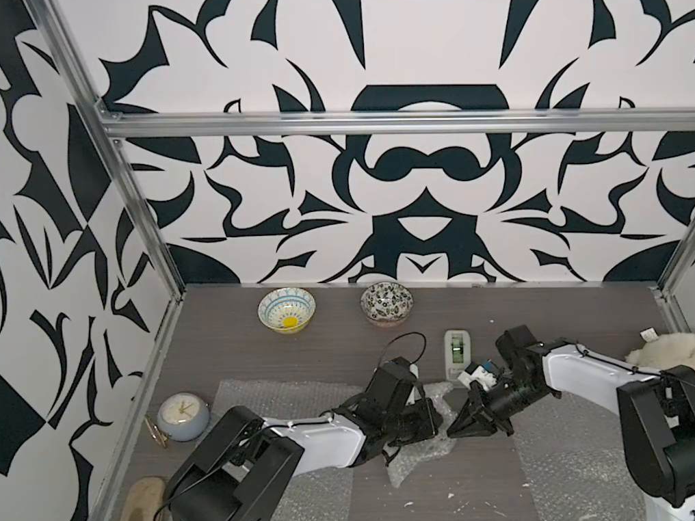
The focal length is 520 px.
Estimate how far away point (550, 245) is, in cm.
119.3
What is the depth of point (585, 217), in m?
1.141
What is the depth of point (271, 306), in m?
1.144
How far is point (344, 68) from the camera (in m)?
0.884
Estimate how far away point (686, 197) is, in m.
1.093
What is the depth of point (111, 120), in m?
0.931
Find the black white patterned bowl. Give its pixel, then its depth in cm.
(386, 304), 116.4 cm
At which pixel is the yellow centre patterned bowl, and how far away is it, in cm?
(287, 311), 116.3 cm
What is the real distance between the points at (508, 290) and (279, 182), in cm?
57.6
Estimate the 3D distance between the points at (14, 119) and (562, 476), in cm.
103.8
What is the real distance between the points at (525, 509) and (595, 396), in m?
0.323
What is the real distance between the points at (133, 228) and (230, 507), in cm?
82.6
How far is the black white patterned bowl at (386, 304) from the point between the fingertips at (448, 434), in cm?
36.5
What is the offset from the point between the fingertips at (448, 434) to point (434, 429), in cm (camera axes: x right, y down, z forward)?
-3.0, -2.3, -8.0
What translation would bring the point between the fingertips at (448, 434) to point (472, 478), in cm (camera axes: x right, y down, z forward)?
4.4, 8.0, 0.9
